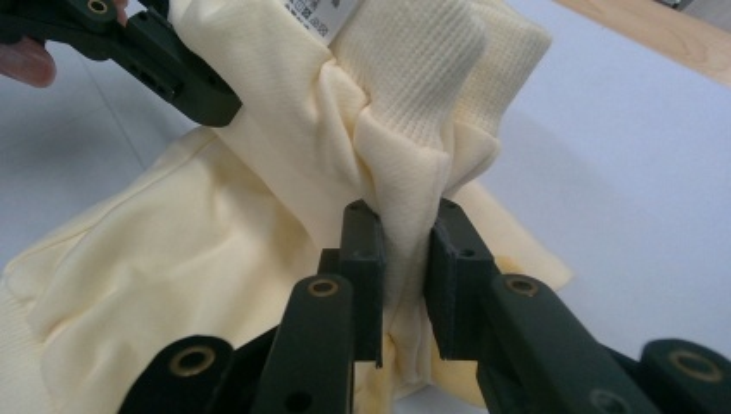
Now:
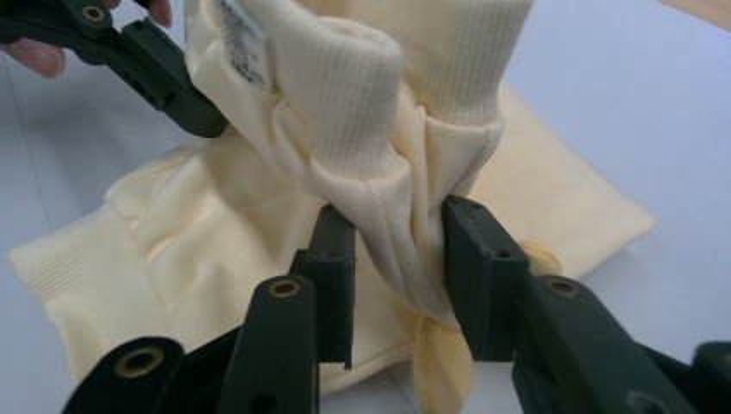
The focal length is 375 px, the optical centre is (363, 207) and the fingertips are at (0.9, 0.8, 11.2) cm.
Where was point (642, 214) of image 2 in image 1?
[560, 267]
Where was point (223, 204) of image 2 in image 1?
[136, 271]
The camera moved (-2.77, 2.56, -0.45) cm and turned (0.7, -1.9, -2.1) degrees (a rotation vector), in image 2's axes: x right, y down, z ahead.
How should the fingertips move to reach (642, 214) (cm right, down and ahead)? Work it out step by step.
In image 1: (560, 267)
Lens distortion: small
Corrected for the turn = (560, 267) rotated by (-0.7, 1.9, 2.1) degrees = (574, 280)
Shift in x = 574 - 642 = -68 px
Pixels from centre = 574 - 363 = 211 px
Depth = (focal length × move right - pixels from centre × move ahead) / shift = (375 × (-2.77) - 211 × (-0.45)) / (-68) = (-1038.75 - (-94.95)) / (-68) = -943.8 / (-68) = 13.9 cm
Right of the camera = (x - centre x) × depth / focal length = (642 - 363) × 13.9 / 375 = 10.3 cm
Down from the camera = (y - centre y) × depth / focal length = (214 - 207) × 13.9 / 375 = 0.3 cm
Offset = (right, down, depth) - fingertips = (10.3, 0.3, 13.9) - (0.9, 0.8, 11.2) = (9.4, -0.5, 2.7) cm
If I closed now, would that point be between the fingertips? no
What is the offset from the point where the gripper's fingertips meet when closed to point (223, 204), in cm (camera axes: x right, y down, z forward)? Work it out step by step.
In image 1: (136, 271)
Lens distortion: small
Corrected for the turn = (136, 271) rotated by (-0.7, 1.9, 2.1) degrees = (150, 266)
Shift in x = 150 - 223 = -73 px
Pixels from centre = 150 - 363 = -213 px
Depth = (focal length × move right - pixels from centre × move ahead) / shift = (375 × (-2.77) - (-213) × (-0.45)) / (-73) = (-1038.75 - 95.85) / (-73) = -1134.6 / (-73) = 15.5 cm
Right of the camera = (x - centre x) × depth / focal length = (223 - 363) × 15.5 / 375 = -5.8 cm
Down from the camera = (y - centre y) × depth / focal length = (204 - 207) × 15.5 / 375 = -0.1 cm
Offset = (right, down, depth) - fingertips = (-5.8, -0.1, 15.5) - (0.9, 0.8, 11.2) = (-6.7, -0.9, 4.3) cm
If I closed now, would that point be between the fingertips? no
